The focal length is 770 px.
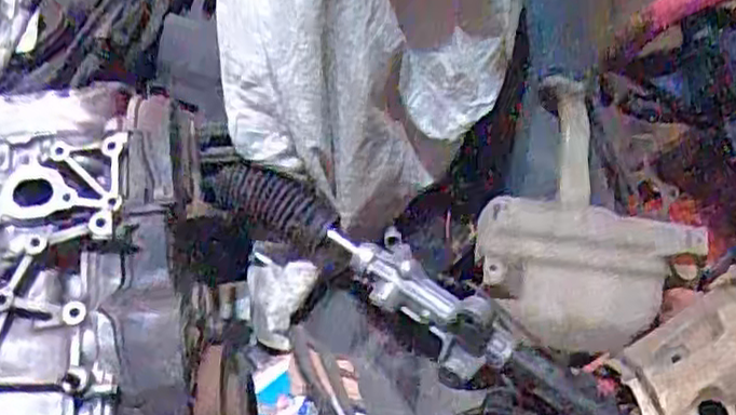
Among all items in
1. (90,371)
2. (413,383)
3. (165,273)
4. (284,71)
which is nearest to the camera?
(90,371)

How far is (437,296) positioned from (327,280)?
15.6cm

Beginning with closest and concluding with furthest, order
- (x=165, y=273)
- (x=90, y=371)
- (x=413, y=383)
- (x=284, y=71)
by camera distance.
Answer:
(x=90, y=371) → (x=165, y=273) → (x=284, y=71) → (x=413, y=383)

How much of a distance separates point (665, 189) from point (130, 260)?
703mm

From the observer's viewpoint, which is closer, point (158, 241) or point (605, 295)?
point (158, 241)

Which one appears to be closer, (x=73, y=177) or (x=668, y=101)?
(x=73, y=177)

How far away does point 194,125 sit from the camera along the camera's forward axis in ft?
3.18

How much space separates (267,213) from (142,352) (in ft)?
1.10

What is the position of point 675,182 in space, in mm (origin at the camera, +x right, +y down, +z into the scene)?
(412, -34, 1027)

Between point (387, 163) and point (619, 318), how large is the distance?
1.230 ft

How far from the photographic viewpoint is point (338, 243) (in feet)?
3.21

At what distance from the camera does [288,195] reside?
101.6 centimetres

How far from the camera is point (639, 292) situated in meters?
1.04

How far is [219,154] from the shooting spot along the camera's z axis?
0.98 meters

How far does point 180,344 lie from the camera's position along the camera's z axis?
767 mm

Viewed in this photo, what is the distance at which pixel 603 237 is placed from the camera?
3.366ft

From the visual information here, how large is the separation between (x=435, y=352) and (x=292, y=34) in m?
0.44

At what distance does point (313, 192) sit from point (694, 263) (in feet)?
1.73

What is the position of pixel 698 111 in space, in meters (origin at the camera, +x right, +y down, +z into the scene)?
(0.410, -0.119, 0.950)

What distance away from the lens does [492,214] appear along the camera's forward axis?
1.02m

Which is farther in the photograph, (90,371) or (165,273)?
(165,273)

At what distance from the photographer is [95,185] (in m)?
0.78

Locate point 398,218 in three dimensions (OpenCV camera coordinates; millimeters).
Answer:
(45, 17, 1126)
